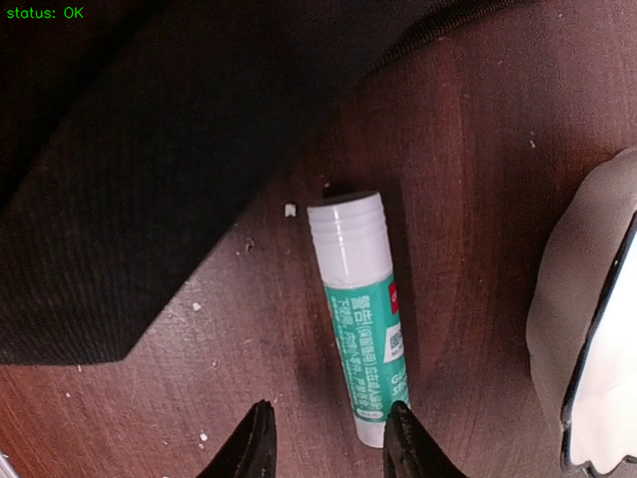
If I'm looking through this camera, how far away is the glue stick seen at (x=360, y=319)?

8.7 cm

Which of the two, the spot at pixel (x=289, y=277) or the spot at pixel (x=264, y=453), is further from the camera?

the spot at pixel (x=289, y=277)

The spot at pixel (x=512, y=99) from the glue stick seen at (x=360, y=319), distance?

8.5 cm

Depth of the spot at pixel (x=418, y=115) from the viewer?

9.4 cm

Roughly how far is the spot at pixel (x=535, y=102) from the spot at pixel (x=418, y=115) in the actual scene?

4.5 cm

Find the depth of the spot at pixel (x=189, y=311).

10.5 cm

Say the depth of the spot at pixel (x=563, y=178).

9.8 cm

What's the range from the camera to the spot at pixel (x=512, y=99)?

9.3 cm

